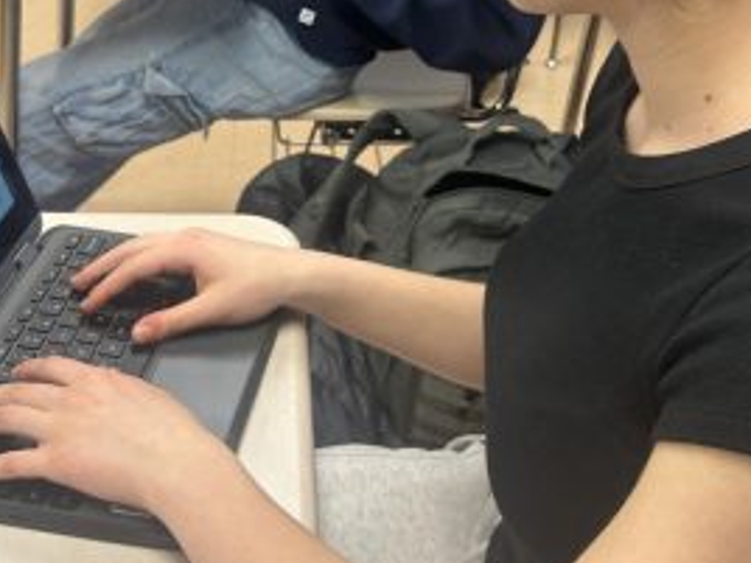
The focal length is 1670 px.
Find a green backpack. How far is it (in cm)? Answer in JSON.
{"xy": [410, 233], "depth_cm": 166.3}
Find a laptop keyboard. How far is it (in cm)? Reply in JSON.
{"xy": [63, 340], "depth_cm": 120.4}
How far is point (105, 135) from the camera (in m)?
1.948
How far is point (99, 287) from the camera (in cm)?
122.0
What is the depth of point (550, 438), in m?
1.092
